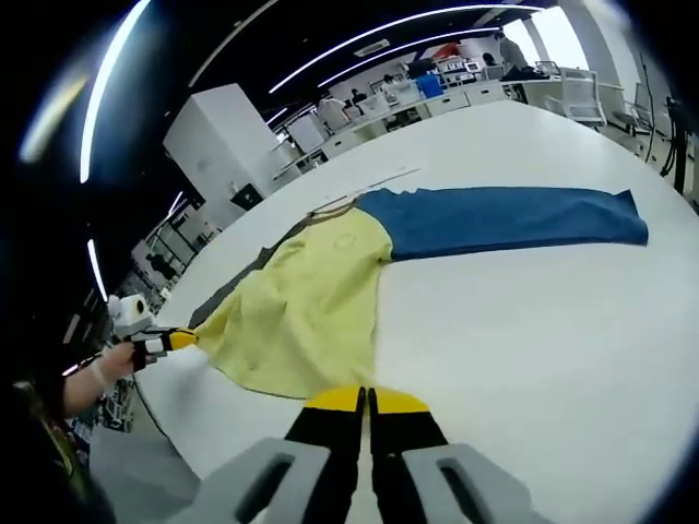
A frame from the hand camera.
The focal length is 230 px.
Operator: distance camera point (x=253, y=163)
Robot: Close to 239 centimeters.
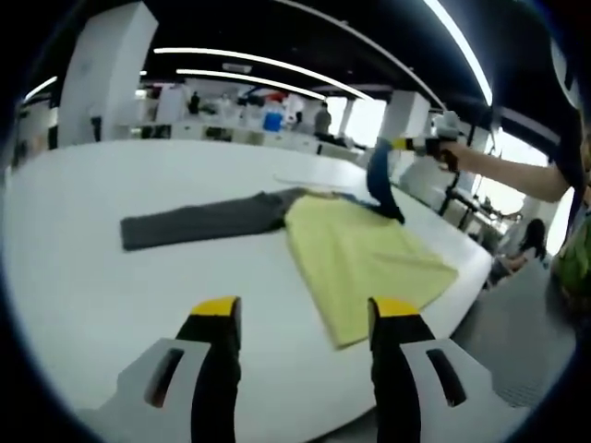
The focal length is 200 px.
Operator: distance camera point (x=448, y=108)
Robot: Close to 341 centimeters.
